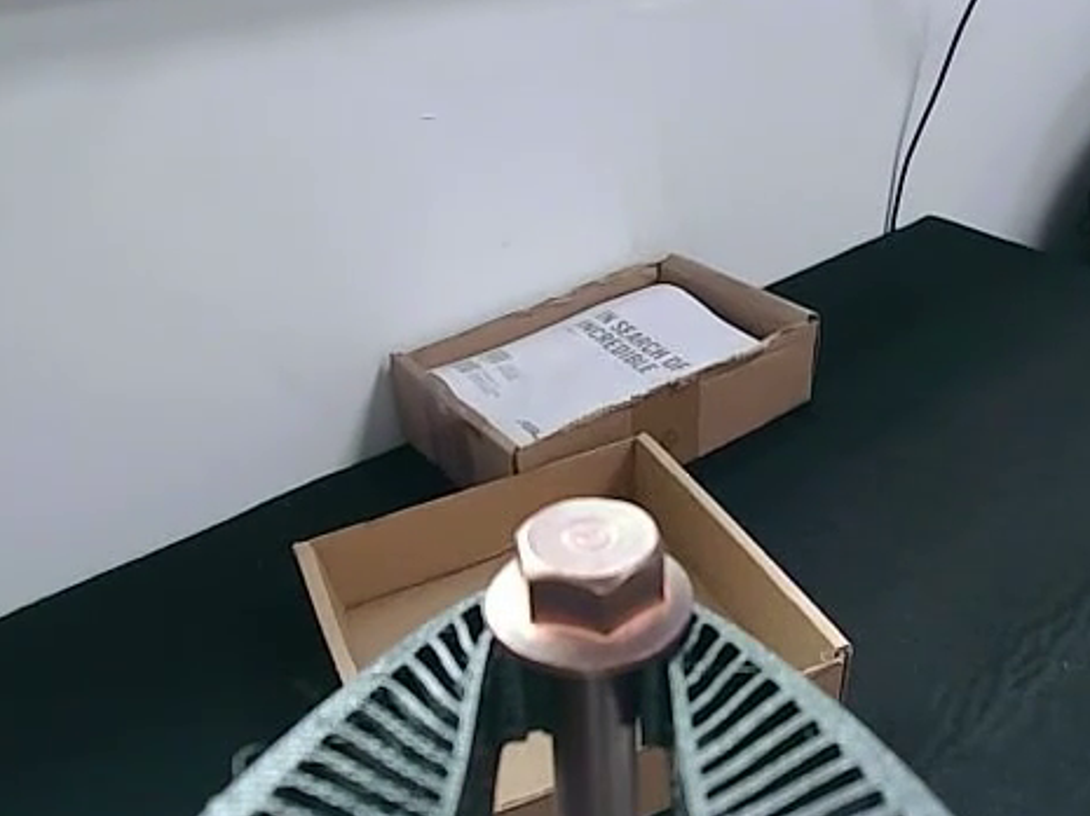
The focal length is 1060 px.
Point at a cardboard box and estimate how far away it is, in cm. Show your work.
Location: (697, 413)
Edges: (423, 452), (802, 309)
Apparent size = √((802 - 423)² + (452 - 309)²) = 405 px
True size ≈ 20.7 cm
Distance = focal length × true size / apparent size = 1060 × 20.7 / 405 = 54.2 cm
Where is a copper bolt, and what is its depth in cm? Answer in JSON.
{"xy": [591, 601], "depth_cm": 10.4}
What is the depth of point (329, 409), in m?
0.52
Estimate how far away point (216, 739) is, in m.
0.38
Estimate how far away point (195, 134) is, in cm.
43.8
